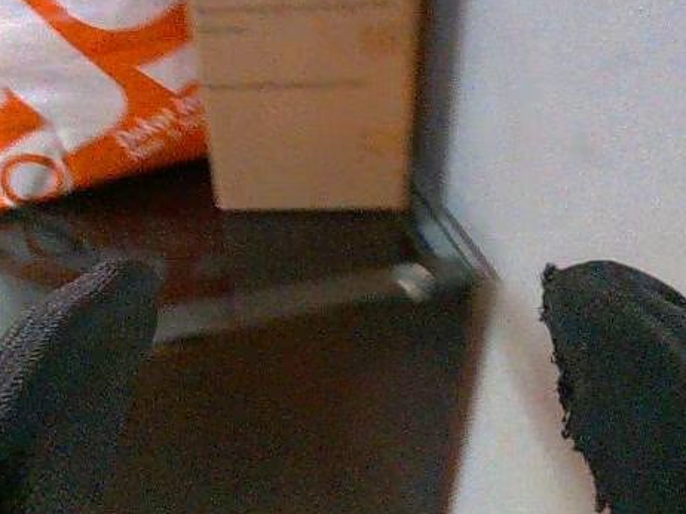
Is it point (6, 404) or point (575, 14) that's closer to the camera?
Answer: point (6, 404)
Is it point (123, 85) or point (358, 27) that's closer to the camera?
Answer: point (358, 27)
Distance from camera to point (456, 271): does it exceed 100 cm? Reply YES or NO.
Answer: NO
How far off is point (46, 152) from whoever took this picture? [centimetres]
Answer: ~52.5 cm
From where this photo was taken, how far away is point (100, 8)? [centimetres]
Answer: ~47.0 cm
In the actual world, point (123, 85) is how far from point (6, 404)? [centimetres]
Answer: ~50.9 cm
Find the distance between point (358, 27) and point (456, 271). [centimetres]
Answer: ~20.7 cm
